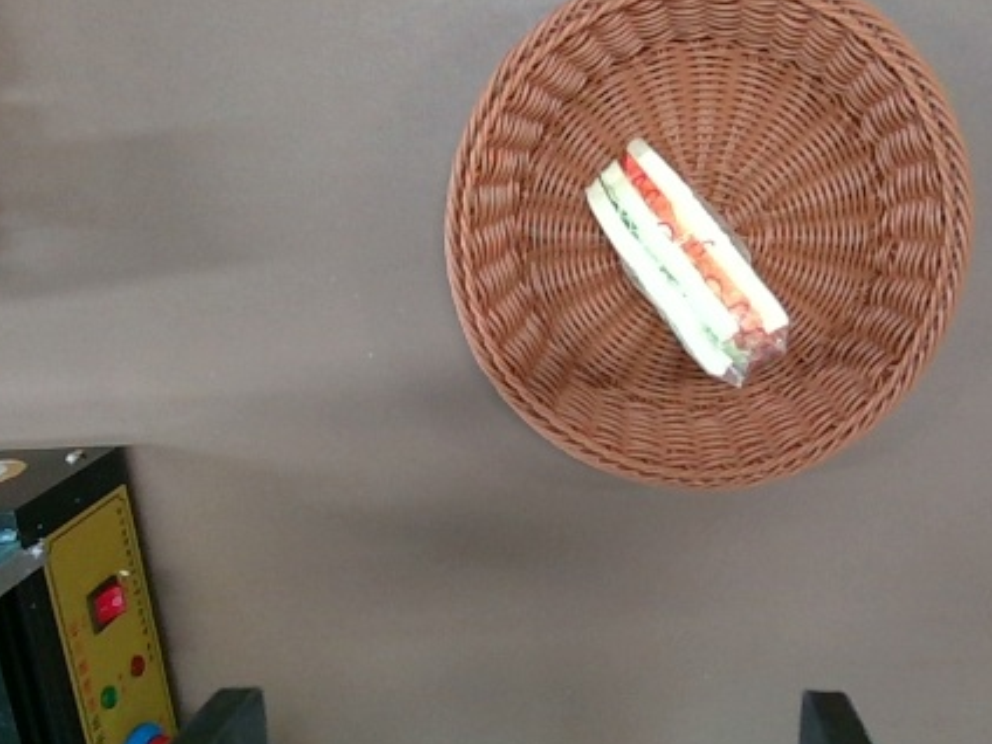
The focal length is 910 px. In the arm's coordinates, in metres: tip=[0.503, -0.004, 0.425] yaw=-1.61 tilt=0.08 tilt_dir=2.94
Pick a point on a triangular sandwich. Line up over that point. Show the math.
Triangular sandwich: pixel (689, 263)
Where the gripper would land: (593, 334)
Error right in the image ≈ 0.052 m
Error up in the image ≈ 0.050 m
Image right, in the arm's axes = (cos(yaw), sin(yaw)) = (cos(-1.61), sin(-1.61)) = (-0.039, -0.999)
Image up, in the arm's axes = (-sin(yaw), cos(yaw)) = (0.999, -0.039)
Move = error right × image right + error up × image up = 0.052 × (-0.039, -0.999) + 0.050 × (0.999, -0.039) = (0.048, -0.054) m
New position = tip + move = (0.503, -0.004) + (0.048, -0.054) = (0.551, -0.058) m
Distance to move = √(0.048² + (-0.054)²) = 0.072 m
Lined up already (within 0.02 m)? 0.072 ≥ 0.02, so no
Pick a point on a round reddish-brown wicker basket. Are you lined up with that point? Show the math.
Round reddish-brown wicker basket: pixel (558, 359)
Where the gripper would land: (593, 334)
Error right in the image ≈ -0.022 m
Error up in the image ≈ -0.015 m
Image right, in the arm's axes = (cos(yaw), sin(yaw)) = (cos(-1.61), sin(-1.61)) = (-0.039, -0.999)
Image up, in the arm's axes = (-sin(yaw), cos(yaw)) = (0.999, -0.039)
Move = error right × image right + error up × image up = -0.022 × (-0.039, -0.999) + (-0.015) × (0.999, -0.039) = (-0.014, 0.023) m
New position = tip + move = (0.503, -0.004) + (-0.014, 0.023) = (0.489, 0.019) m
Distance to move = √((-0.014)² + 0.023²) = 0.027 m
Lined up (within 0.02 m)? 0.027 ≥ 0.02, so no
